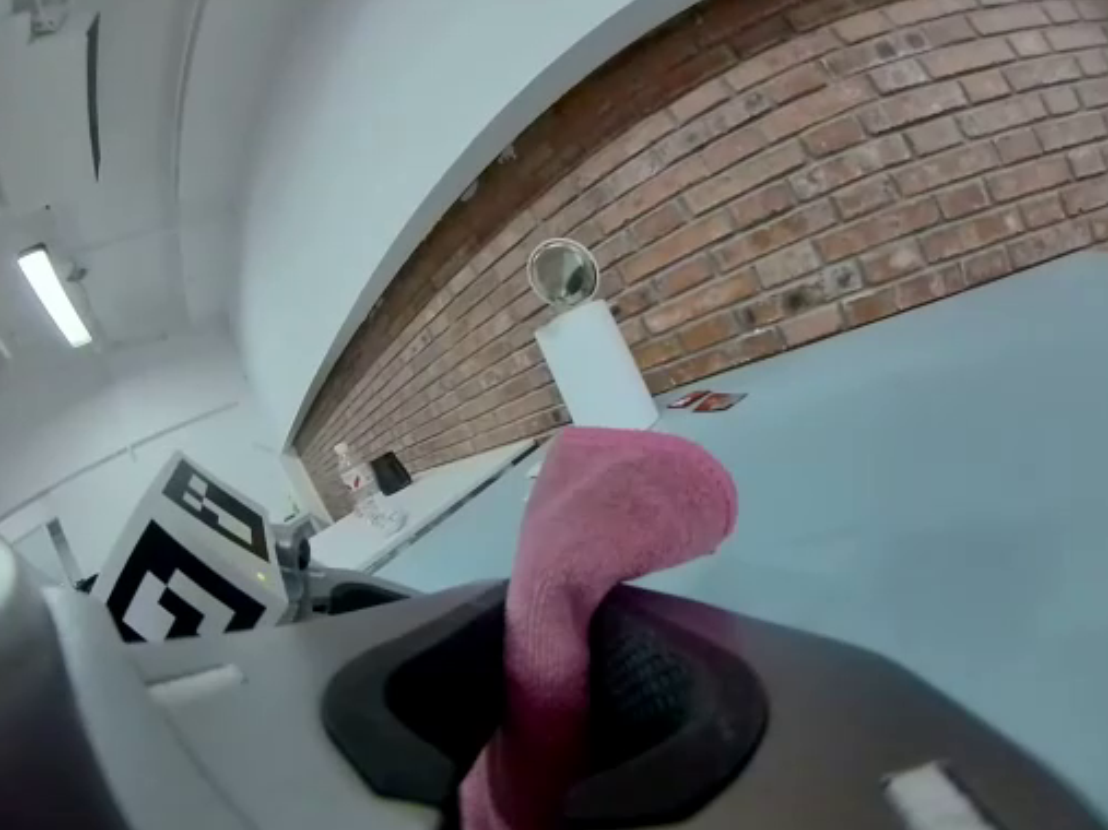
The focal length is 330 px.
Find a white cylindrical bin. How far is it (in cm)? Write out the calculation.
Position in the image: (586, 357)
Edge pixels: (562, 390), (630, 358)
Size in the image = √((630 − 562)² + (390 − 358)²) = 75 px
Real size ≈ 11.5 cm
Depth = focal length × real size ÷ size in the image = 330 × 11.5 ÷ 75 = 50.6 cm
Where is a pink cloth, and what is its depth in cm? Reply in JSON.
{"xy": [621, 507], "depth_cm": 9.3}
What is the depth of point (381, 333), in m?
1.22
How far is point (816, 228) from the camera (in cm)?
42.4
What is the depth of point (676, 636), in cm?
6.3
